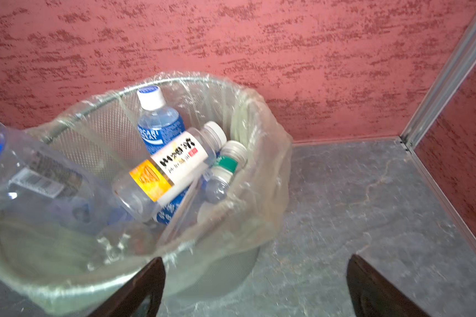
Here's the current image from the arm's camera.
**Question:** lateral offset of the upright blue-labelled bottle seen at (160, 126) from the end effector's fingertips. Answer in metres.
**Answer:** Left 0.120 meters.

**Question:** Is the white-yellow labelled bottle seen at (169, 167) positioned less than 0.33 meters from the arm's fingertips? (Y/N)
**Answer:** Y.

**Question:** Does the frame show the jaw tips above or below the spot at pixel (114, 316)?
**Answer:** Above.

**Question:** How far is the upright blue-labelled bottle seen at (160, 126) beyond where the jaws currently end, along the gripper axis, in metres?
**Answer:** Around 0.179 meters.

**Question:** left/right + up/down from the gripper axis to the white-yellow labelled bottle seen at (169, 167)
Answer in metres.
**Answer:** Left 0.100 meters, then down 0.022 meters.

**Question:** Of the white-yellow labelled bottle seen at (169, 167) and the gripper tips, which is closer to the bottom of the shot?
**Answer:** The gripper tips.

